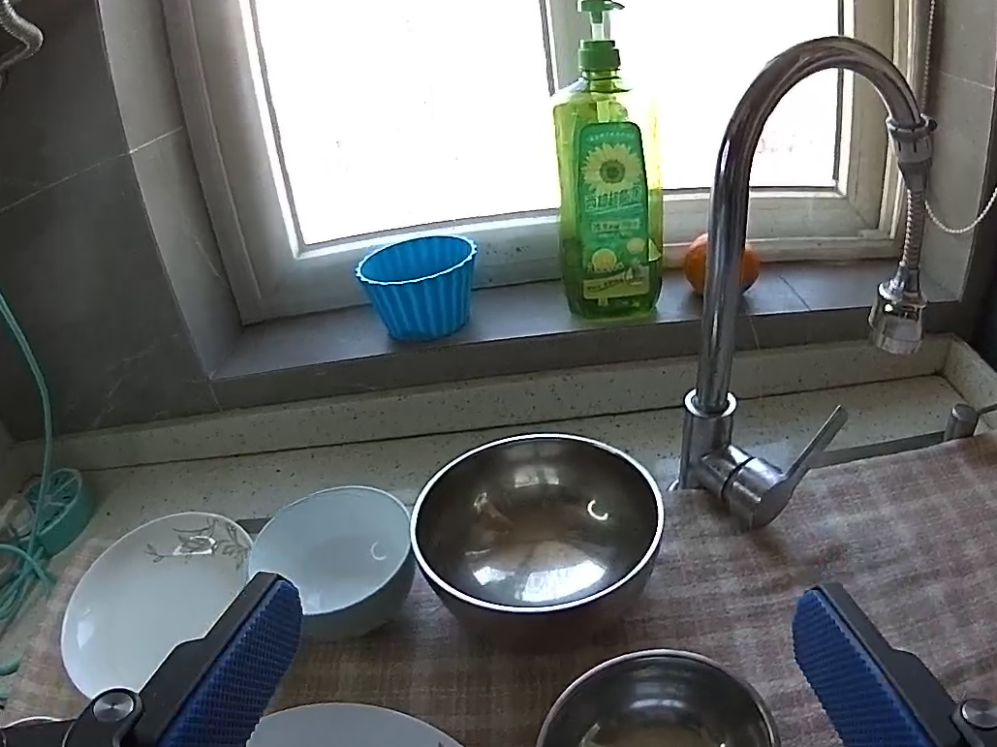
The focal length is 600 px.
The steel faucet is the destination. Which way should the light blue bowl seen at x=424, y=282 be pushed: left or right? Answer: right
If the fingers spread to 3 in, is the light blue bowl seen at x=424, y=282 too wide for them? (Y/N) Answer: Y
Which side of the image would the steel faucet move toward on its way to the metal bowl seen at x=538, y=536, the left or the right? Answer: left
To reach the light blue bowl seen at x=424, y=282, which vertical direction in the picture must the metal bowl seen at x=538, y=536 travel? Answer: up
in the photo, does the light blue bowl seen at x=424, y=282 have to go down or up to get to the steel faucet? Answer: down
